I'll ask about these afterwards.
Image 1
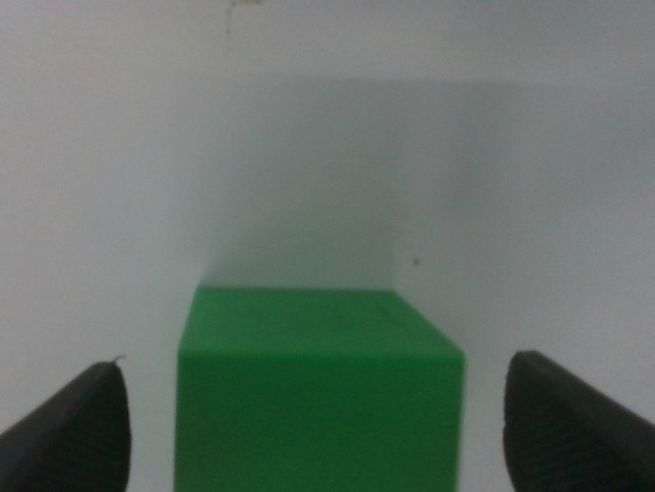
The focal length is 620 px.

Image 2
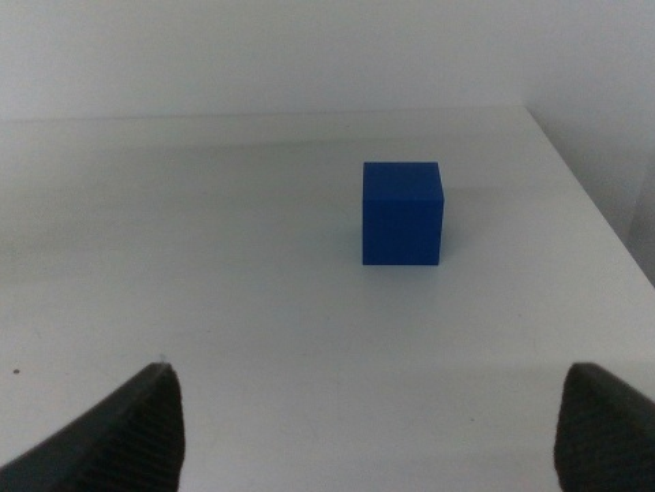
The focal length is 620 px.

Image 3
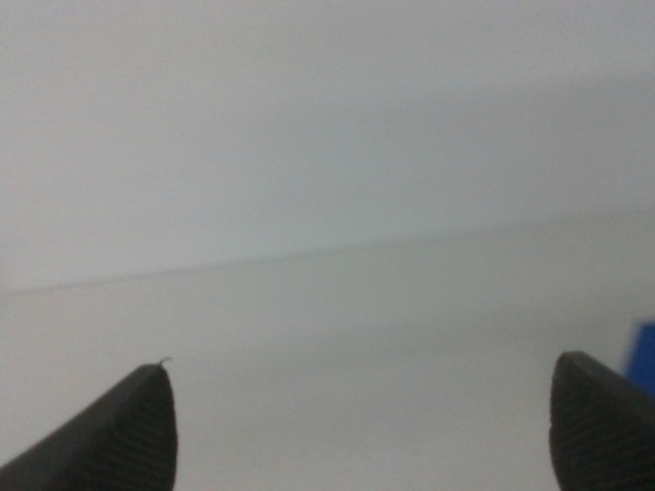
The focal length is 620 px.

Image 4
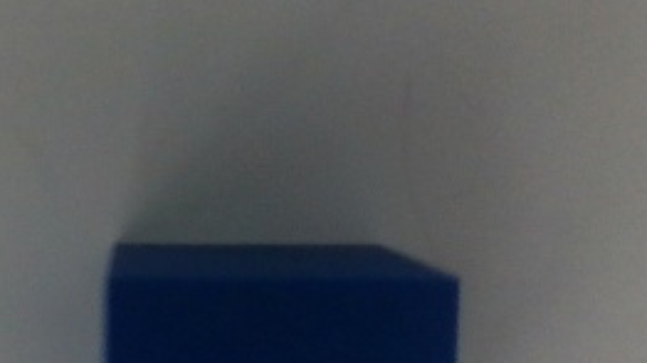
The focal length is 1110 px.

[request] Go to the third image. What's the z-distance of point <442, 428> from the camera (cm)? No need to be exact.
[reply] 49
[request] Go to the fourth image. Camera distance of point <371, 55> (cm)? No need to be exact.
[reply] 20
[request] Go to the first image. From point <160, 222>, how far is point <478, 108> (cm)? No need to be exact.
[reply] 9
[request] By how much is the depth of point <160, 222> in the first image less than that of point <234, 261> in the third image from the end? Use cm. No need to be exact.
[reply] 25
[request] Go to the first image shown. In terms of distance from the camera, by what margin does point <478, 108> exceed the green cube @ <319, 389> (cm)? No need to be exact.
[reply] 5
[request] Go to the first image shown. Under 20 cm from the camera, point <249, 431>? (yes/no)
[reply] yes
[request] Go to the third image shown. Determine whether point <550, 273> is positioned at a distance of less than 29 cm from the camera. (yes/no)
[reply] no
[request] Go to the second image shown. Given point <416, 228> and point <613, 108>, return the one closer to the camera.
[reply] point <416, 228>
